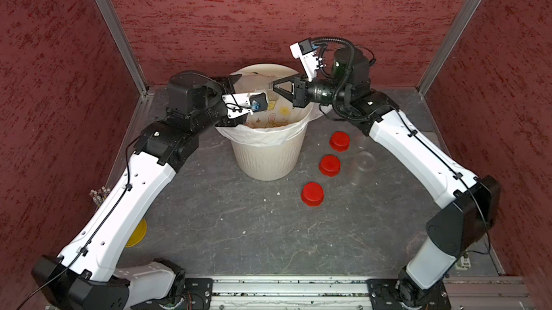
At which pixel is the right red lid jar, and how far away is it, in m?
(353, 165), 1.007 m
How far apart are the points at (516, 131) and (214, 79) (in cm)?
81.7
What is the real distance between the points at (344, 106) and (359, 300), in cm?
53.0
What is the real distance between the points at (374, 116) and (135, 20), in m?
0.894
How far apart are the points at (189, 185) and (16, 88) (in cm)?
52.0
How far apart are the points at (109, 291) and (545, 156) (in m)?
0.961
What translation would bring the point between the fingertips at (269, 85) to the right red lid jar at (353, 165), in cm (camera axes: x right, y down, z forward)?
28.9, 24.6, 30.2
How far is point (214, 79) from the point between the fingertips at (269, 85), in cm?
14.1
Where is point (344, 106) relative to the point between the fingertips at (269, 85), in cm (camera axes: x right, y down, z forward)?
15.2, 5.5, -11.6
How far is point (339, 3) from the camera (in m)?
0.963
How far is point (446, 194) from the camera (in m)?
0.464
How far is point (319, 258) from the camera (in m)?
0.817
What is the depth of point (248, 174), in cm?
97.4
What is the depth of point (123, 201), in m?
0.429
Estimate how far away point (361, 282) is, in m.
0.791
